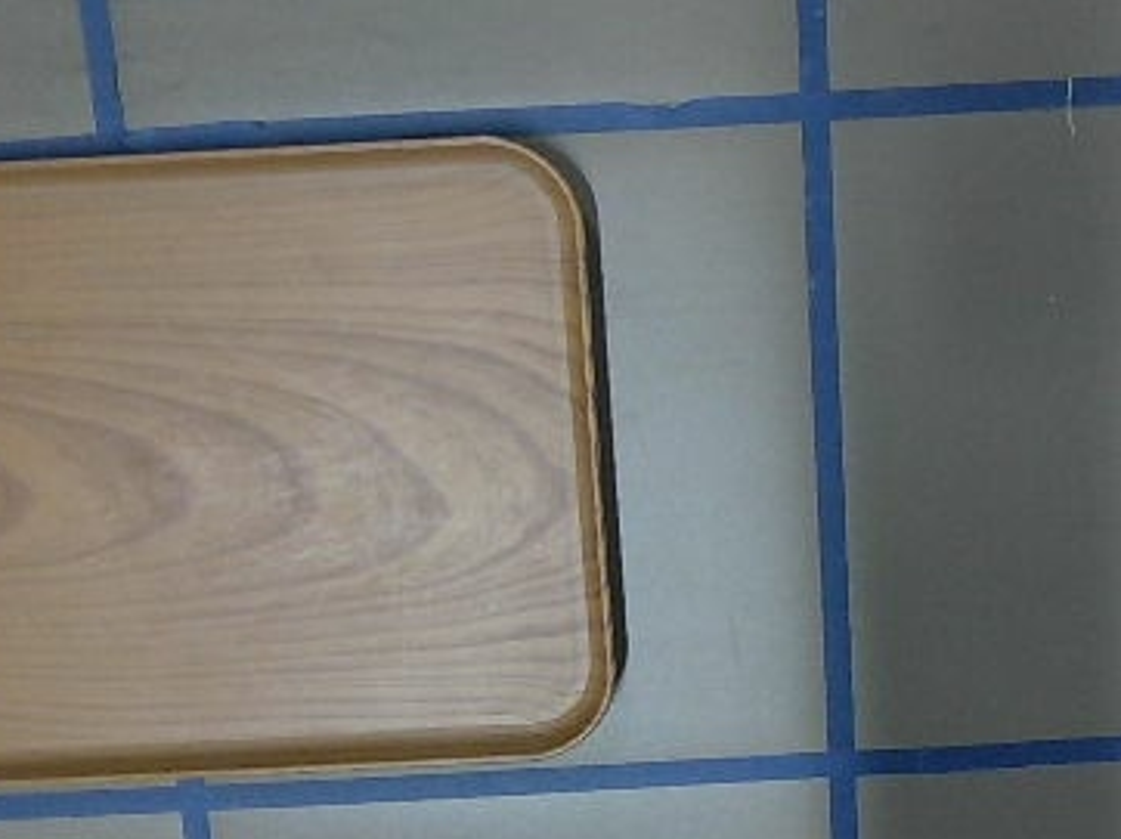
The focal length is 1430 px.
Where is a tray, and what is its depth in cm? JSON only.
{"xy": [174, 462], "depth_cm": 51.3}
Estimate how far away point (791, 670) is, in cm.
52.8
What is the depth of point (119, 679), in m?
0.526
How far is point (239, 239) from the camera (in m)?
0.500
